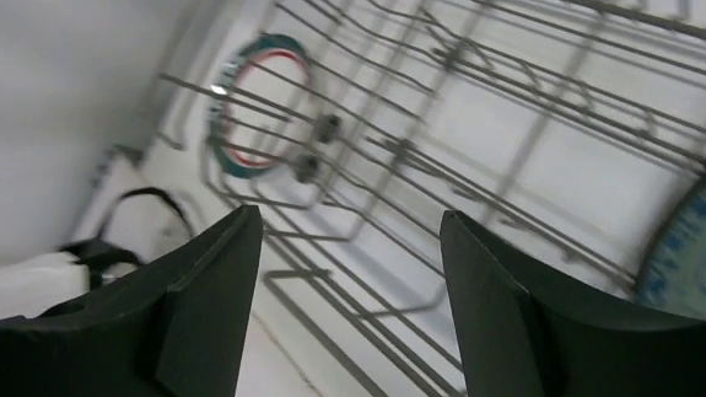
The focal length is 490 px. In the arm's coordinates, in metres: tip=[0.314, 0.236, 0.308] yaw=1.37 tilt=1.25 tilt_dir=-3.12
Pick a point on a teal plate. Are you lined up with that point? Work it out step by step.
Teal plate: pixel (698, 245)
Where the gripper would land if it went straight down: (563, 278)
Gap right in the picture ~ 0.097 m
Gap up in the picture ~ 0.015 m
Picture right, in the arm's axes = (cos(yaw), sin(yaw)) = (cos(1.37), sin(1.37)) = (0.199, 0.980)
Picture up, in the arm's axes = (-sin(yaw), cos(yaw)) = (-0.980, 0.199)
Move = gap right * picture right + gap up * picture up = 0.097 * (0.199, 0.980) + 0.015 * (-0.980, 0.199) = (0.005, 0.098) m
New position = tip + move = (0.314, 0.236) + (0.005, 0.098) = (0.319, 0.334) m
Length of the move = sqrt(0.005**2 + 0.098**2) = 0.098 m
Lined up (within 0.02 m)? 0.098 >= 0.02, so no
